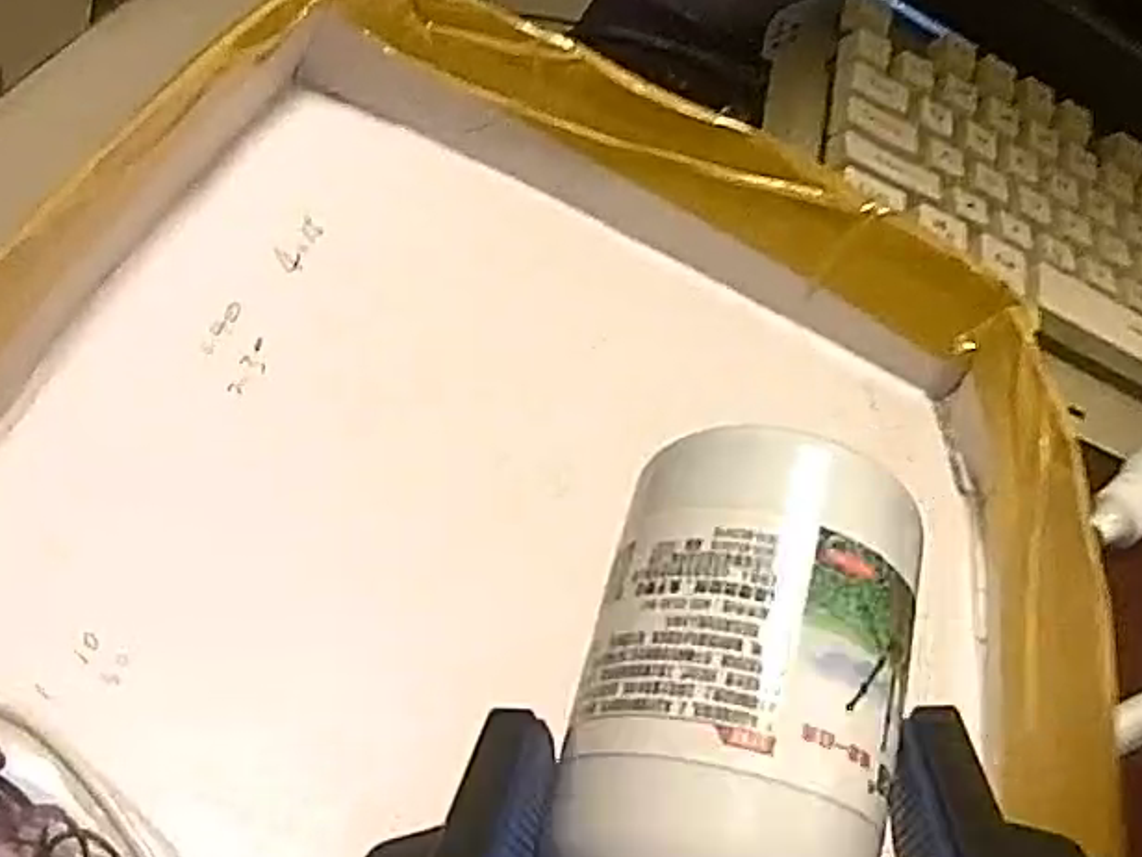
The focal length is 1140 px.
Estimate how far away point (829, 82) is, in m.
0.39
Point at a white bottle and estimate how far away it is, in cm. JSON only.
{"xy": [710, 854], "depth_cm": 9.7}
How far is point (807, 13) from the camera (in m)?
0.42
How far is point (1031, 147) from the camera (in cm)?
41.0
